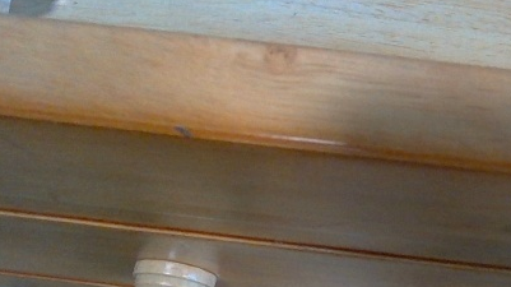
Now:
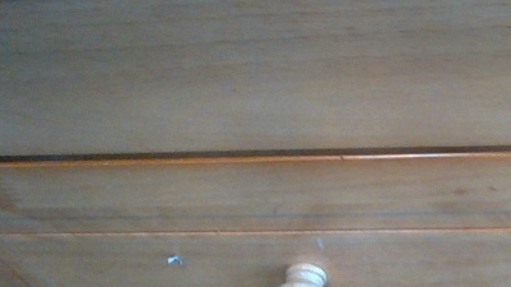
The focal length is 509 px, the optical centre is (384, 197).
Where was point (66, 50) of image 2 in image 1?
out of view
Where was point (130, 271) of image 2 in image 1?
out of view
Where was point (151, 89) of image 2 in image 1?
out of view
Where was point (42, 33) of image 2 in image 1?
out of view
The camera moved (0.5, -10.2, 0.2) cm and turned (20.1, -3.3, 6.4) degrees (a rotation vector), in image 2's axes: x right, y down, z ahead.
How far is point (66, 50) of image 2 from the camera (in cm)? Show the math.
Match in image 1: out of view, so can't triangulate
Depth by eye ≈ 14.4 cm
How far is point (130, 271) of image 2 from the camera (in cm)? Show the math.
Match in image 1: out of view, so can't triangulate
Depth by eye ≈ 23.3 cm
